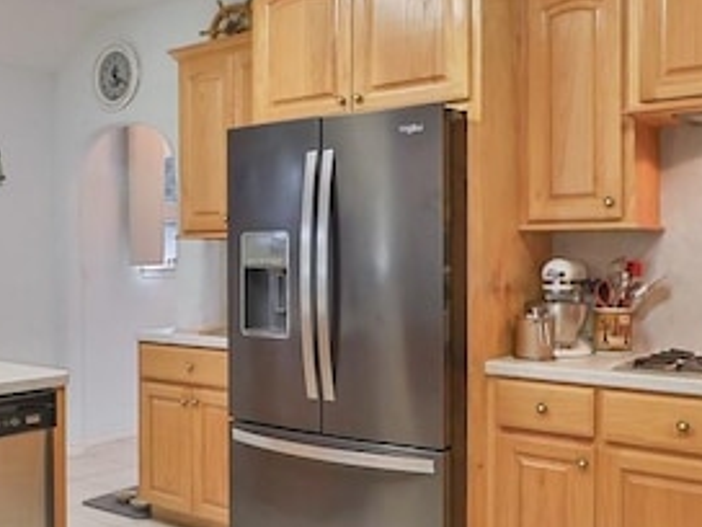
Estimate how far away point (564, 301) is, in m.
3.020
